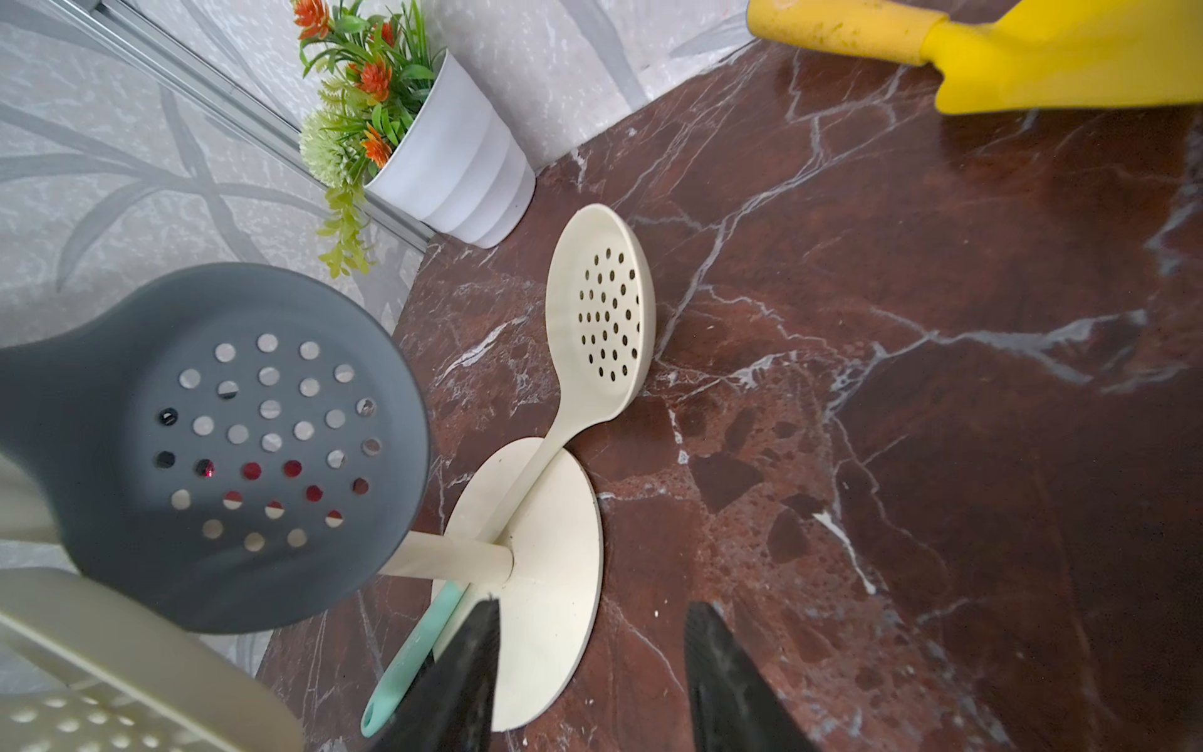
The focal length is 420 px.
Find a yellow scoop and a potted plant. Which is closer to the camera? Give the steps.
Yellow scoop: pixel (1062, 53), depth: about 14.3 cm
Potted plant: pixel (407, 136), depth: about 31.7 cm
Depths: 14.3 < 31.7
Closer to the camera: yellow scoop
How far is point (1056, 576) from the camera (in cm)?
10.9
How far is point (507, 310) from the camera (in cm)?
35.9
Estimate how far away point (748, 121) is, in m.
0.249
